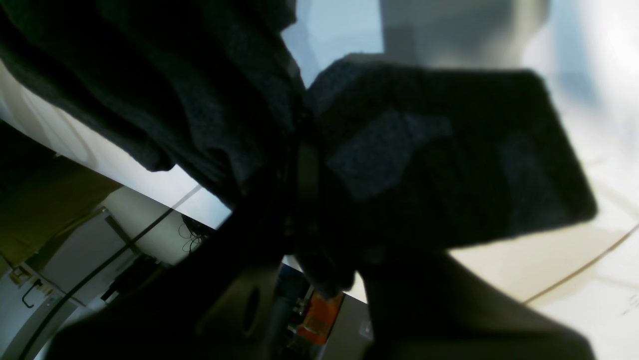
Measured from the camera, the spot at pixel column 320, row 305 is 1689 millimetres away.
The spot at pixel column 562, row 341 lies at roughly 40 millimetres from the camera.
Looking through the camera, the spot at pixel column 491, row 299 is about 54 millimetres away.
The segment joining the spot at pixel column 562, row 341 and the spot at pixel column 491, row 299 has a length of 14 millimetres.
